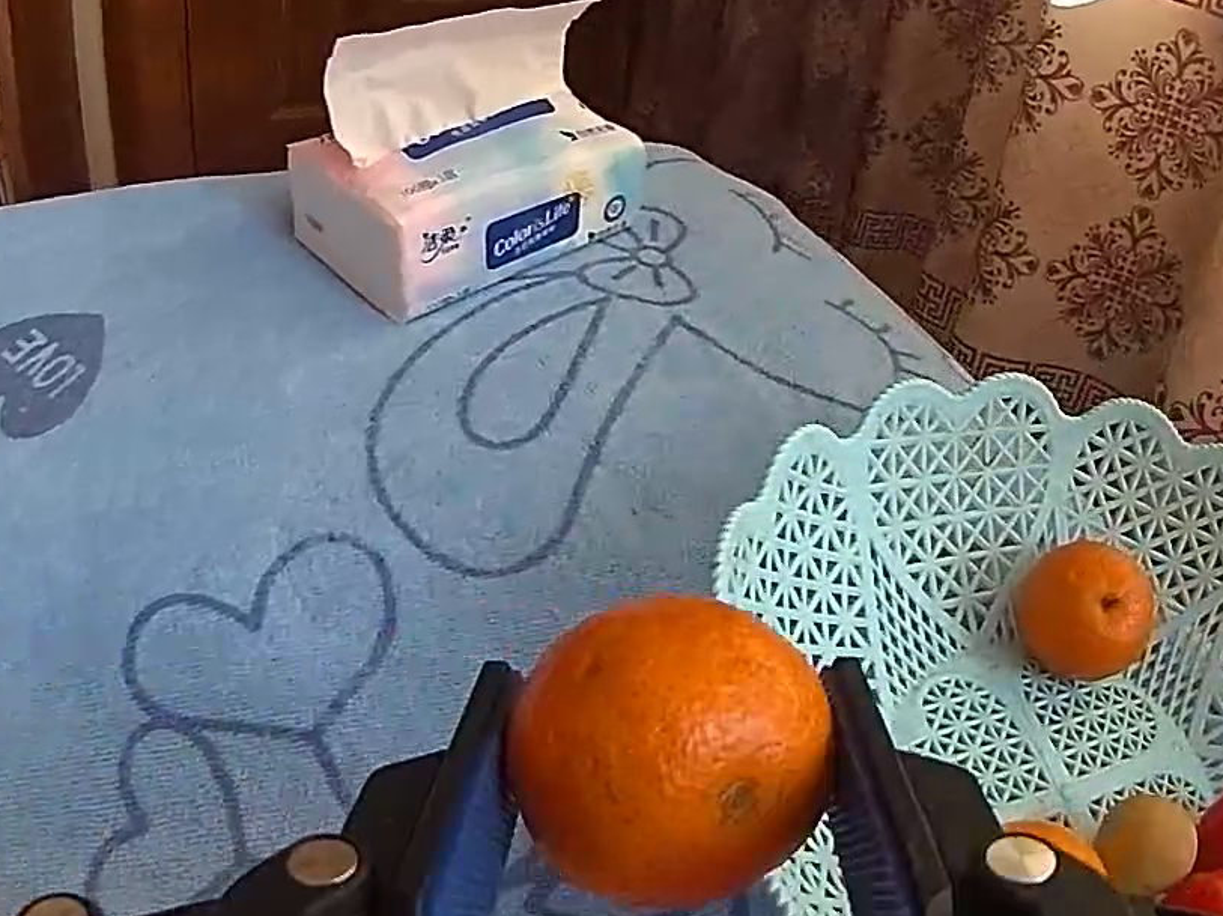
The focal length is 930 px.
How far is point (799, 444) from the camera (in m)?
0.225
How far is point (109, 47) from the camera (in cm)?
105.6
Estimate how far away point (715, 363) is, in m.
0.341
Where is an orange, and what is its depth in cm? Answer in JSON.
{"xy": [670, 751], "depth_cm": 9.3}
